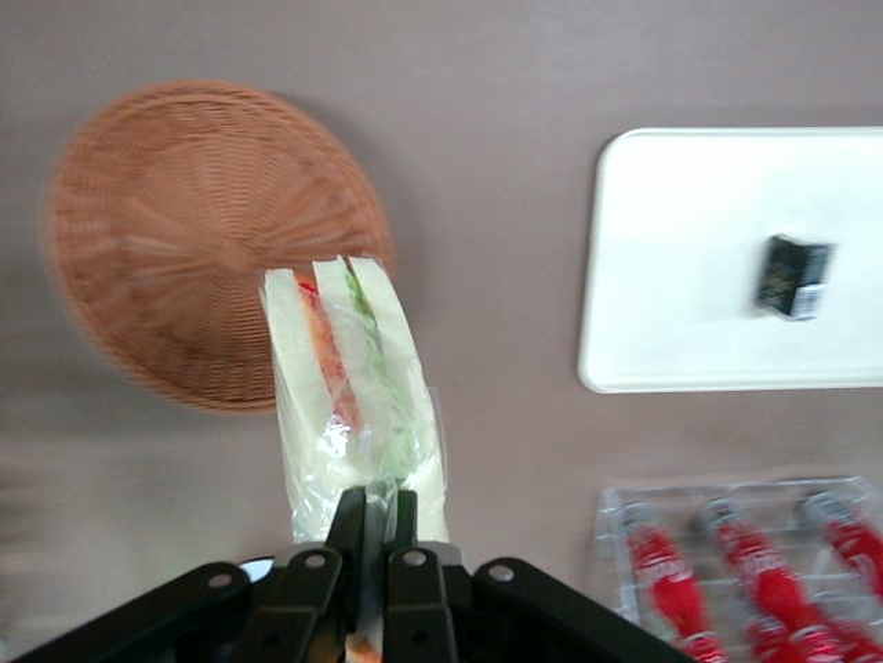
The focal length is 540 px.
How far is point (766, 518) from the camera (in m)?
0.66
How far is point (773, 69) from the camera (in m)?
0.47
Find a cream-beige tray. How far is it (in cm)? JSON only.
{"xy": [676, 264], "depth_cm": 53.4}
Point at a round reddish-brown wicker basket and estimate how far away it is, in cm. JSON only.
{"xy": [167, 235], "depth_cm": 49.6}
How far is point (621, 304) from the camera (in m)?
0.55
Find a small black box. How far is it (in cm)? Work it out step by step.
Position in the image: (799, 274)
Edges: (781, 315), (801, 242)
Size in the image = sqrt((801 - 781)^2 + (315 - 242)^2) = 76 px
True size: about 7.1 cm
Distance from the camera = focal length * true size / size in the image = 540 * 7.1 / 76 = 50.4 cm
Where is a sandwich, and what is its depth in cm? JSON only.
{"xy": [352, 388], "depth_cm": 18.2}
